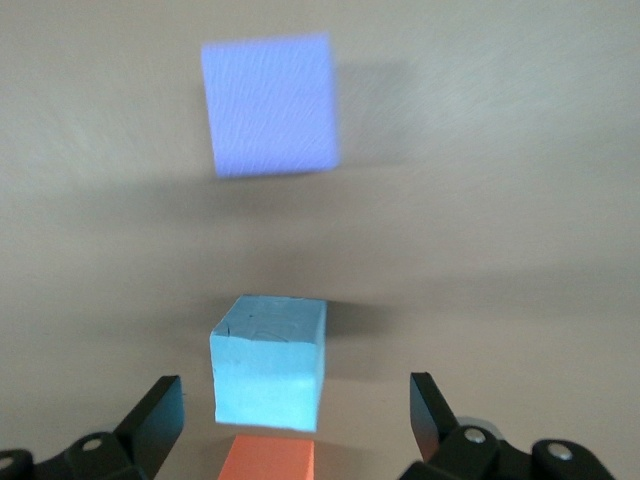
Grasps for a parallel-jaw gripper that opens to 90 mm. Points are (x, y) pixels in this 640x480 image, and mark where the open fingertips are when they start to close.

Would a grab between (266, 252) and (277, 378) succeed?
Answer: No

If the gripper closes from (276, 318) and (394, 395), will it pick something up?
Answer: No

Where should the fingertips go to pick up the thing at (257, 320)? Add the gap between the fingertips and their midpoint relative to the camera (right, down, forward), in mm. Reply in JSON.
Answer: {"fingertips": [[209, 355], [345, 376]], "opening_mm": 86, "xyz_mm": [-29, 78, 242]}

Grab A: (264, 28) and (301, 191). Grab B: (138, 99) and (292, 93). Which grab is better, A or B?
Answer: A

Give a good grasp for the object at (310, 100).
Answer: [[207, 120], [357, 108]]

